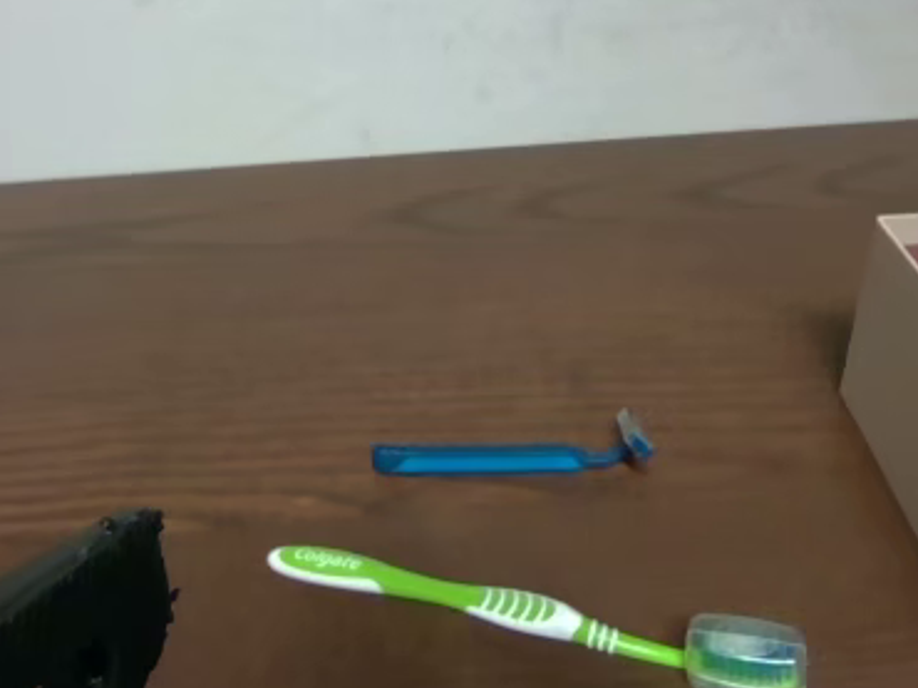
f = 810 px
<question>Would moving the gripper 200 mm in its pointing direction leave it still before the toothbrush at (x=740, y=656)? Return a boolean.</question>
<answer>False</answer>
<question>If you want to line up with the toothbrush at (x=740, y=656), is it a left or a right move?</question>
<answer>Right</answer>
